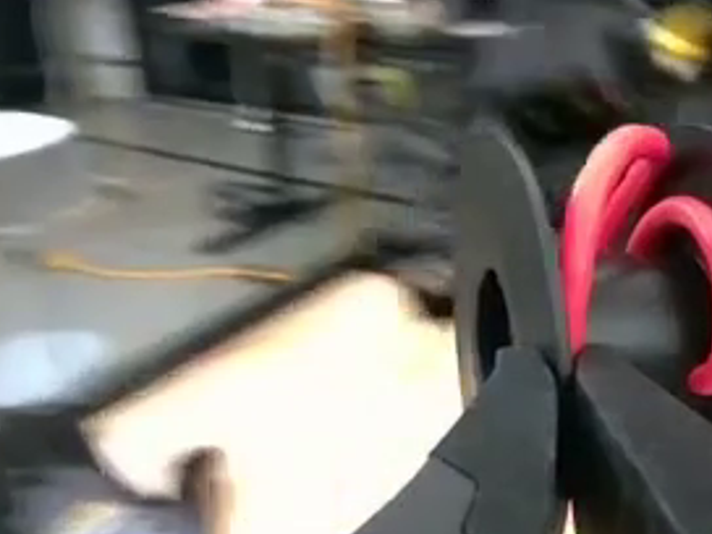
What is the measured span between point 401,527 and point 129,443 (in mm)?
587

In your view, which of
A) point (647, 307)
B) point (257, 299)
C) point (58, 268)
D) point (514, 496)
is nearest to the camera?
point (514, 496)

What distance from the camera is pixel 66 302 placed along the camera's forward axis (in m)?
2.900

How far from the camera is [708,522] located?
0.198 ft

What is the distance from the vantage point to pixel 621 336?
12.5 centimetres

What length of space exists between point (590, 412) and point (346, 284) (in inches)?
29.45

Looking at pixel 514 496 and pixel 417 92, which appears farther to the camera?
pixel 417 92

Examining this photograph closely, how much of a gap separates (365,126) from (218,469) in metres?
3.381

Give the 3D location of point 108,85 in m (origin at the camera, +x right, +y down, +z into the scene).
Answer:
(-1.477, -1.107, 5.348)

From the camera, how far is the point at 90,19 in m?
5.122

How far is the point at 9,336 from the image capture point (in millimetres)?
2689

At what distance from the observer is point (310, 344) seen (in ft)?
2.400

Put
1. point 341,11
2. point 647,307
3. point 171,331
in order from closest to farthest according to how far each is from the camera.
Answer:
point 647,307 < point 341,11 < point 171,331

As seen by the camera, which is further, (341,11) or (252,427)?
(341,11)

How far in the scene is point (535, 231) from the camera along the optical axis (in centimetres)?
11.3

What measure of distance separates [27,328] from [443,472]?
2.853 meters

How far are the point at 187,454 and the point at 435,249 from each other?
1.213 ft

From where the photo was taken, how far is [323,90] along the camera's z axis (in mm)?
3901

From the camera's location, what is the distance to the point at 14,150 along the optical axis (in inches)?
79.03

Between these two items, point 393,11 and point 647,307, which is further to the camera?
point 393,11

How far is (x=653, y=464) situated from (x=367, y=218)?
339.8 cm

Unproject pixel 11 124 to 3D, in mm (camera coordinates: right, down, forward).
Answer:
(-857, -362, 2255)

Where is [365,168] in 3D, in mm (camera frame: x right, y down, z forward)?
(52, -437, 3796)
